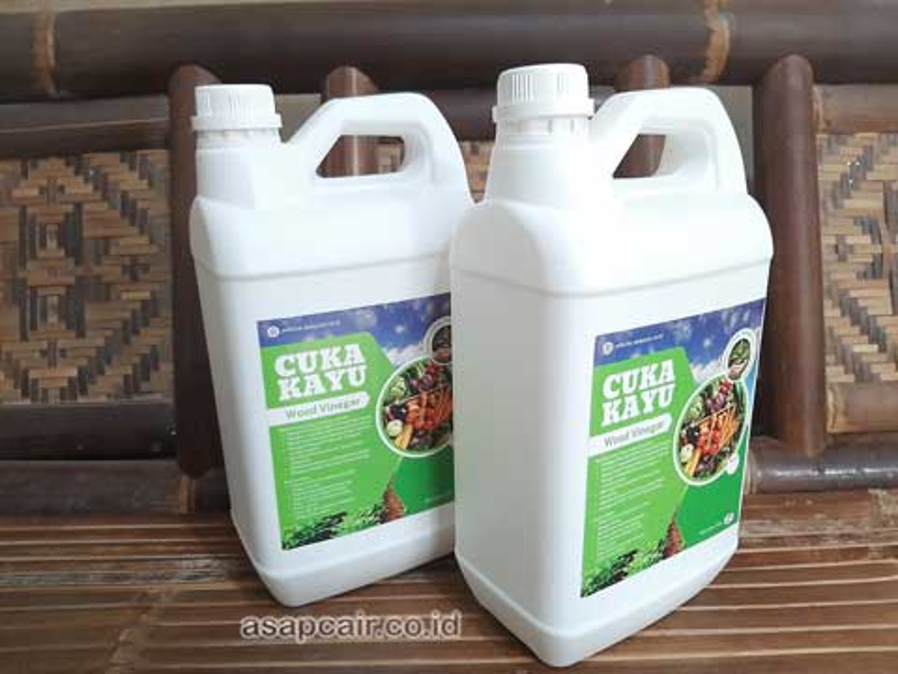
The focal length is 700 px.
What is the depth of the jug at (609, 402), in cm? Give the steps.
Endpoints: (631, 89), (564, 666)
Physical size ≈ 34.4 cm
Size in pixels = √((631 - 564)² + (666 - 89)²) = 581 px
Depth = focal length × physical size / size in pixels = 700 × 34.4 / 581 = 41.4 cm
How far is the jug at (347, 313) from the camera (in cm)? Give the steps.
Endpoints: (334, 98), (318, 599)
Physical size ≈ 33.3 cm
Size in pixels = √((334 - 318)² + (599 - 98)²) = 501 px
Depth = focal length × physical size / size in pixels = 700 × 33.3 / 501 = 46.5 cm
